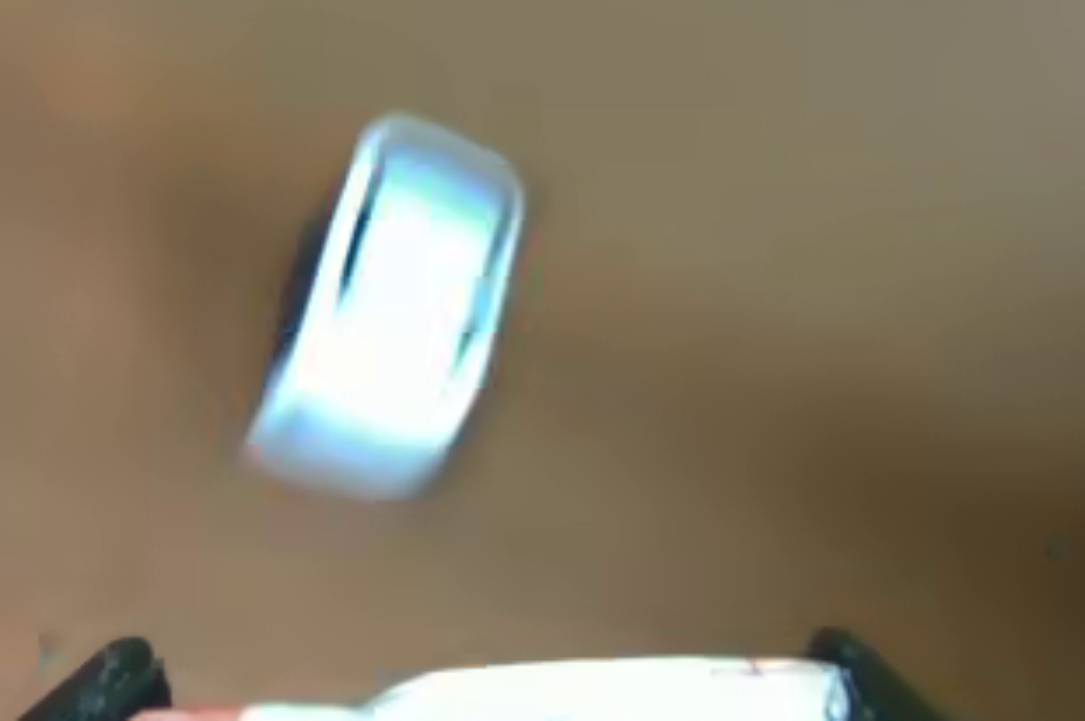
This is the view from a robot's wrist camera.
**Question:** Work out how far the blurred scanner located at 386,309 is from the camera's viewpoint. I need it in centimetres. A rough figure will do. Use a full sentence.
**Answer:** The distance from the camera to the blurred scanner located at 386,309 is 52 cm.

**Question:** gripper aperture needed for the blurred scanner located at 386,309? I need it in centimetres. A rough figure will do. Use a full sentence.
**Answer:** A gripper closing on the blurred scanner located at 386,309 needs an opening of about 10 cm.

